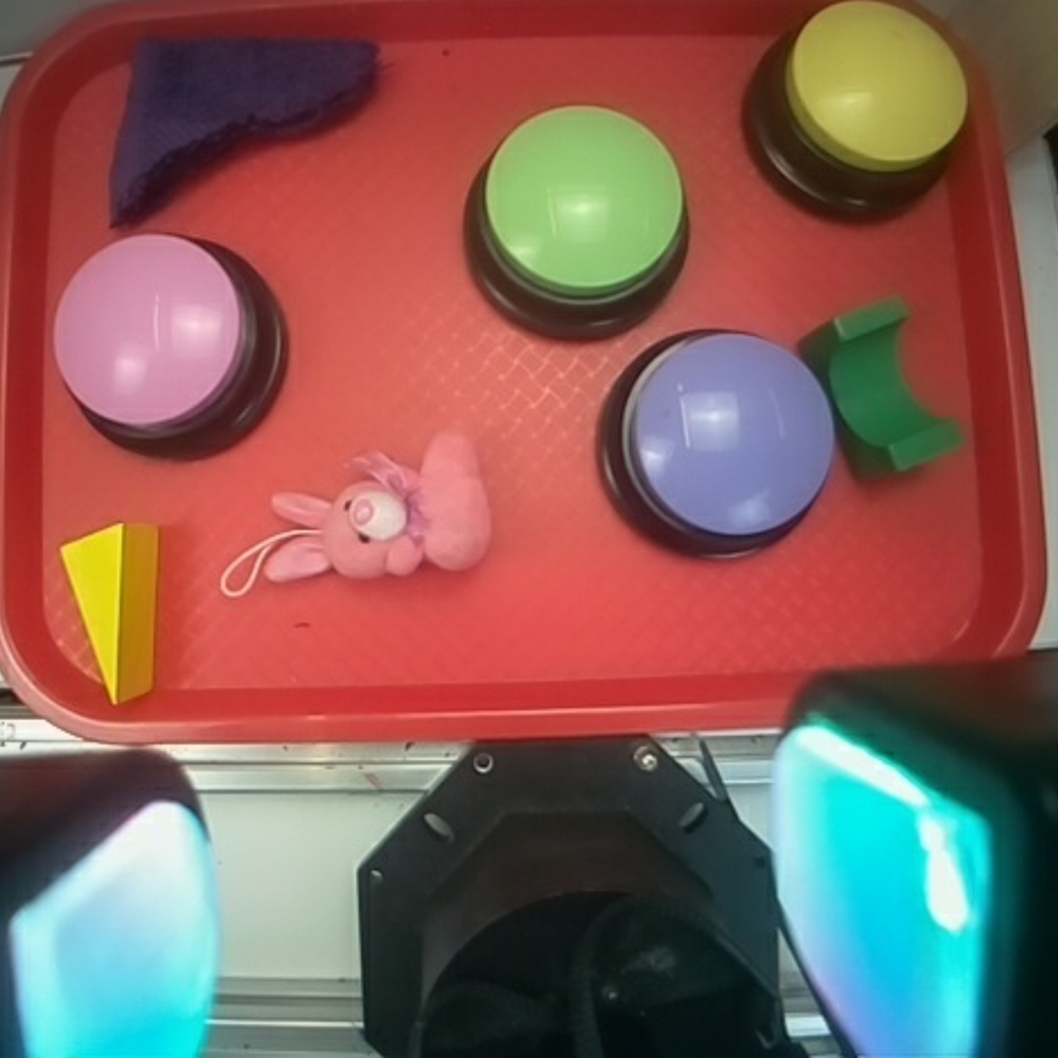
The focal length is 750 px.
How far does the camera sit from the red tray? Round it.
29 centimeters.
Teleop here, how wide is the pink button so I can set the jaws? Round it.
7 centimeters.
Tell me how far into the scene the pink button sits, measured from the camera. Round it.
26 centimeters.
